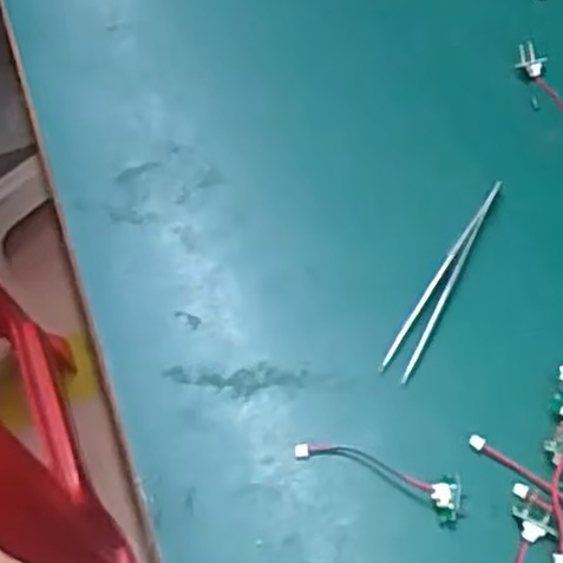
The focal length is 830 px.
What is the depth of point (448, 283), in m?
0.341
